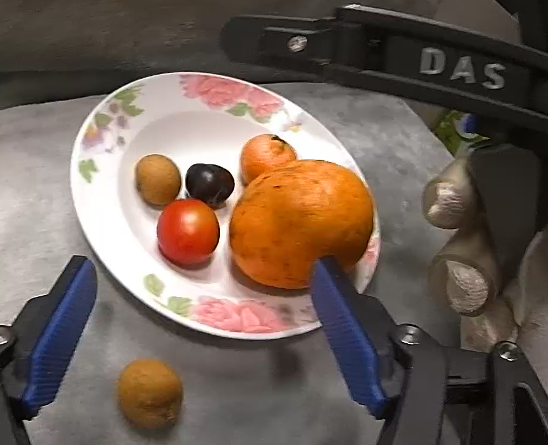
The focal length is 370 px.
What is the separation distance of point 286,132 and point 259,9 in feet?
0.324

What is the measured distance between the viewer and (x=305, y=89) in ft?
1.130

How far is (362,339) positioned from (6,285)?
0.499ft

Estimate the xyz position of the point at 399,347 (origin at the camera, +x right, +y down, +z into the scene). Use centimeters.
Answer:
(3.0, 2.9, 7.9)

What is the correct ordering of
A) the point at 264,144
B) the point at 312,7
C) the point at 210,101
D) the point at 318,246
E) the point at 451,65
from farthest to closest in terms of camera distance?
the point at 312,7, the point at 210,101, the point at 264,144, the point at 318,246, the point at 451,65

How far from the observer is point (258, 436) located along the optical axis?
0.152 meters

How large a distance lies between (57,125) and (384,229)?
0.239 metres

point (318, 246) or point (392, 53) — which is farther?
point (318, 246)

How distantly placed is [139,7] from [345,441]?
272 mm

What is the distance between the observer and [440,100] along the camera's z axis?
85 millimetres

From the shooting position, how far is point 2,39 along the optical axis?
146 millimetres

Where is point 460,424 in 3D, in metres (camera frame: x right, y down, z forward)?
(0.127, 0.135, 0.195)

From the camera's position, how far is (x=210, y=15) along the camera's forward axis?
8.98 inches

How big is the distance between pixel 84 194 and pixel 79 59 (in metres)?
0.106

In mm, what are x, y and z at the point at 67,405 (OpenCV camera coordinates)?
(-81, 81, 125)

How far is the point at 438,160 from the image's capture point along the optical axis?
1.225ft

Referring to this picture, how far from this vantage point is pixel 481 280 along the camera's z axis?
13.1 cm

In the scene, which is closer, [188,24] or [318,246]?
[318,246]

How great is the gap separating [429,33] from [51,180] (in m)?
0.192

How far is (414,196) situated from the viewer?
12.36 inches

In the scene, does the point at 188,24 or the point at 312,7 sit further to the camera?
the point at 312,7

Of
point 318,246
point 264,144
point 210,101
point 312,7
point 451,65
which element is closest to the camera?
point 451,65

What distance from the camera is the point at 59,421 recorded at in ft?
0.391
